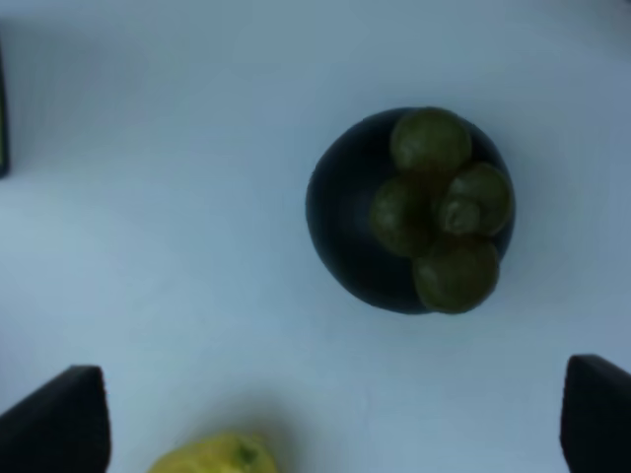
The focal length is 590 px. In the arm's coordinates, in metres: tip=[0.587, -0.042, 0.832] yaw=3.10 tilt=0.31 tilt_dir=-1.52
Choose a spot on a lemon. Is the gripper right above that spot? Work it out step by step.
Lemon: at (227, 452)
Going straight down, the gripper lands at: (335, 297)
Offset right in the picture ≈ -0.037 m
Offset up in the picture ≈ -0.048 m
Picture right, in the arm's axes = (cos(yaw), sin(yaw)) = (cos(3.10), sin(3.10)) = (-0.999, 0.042)
Picture up, in the arm's axes = (-sin(yaw), cos(yaw)) = (-0.042, -0.999)
Move = offset right · picture right + offset up · picture up = -0.037 · (-0.999, 0.042) + (-0.048) · (-0.042, -0.999) = (0.039, 0.046) m
New position = tip + move = (0.587, -0.042) + (0.039, 0.046) = (0.626, 0.004) m
Length of the move = √(0.039² + 0.046²) = 0.060 m
Lined up (within 0.02 m)? 0.060 ≥ 0.02, so no
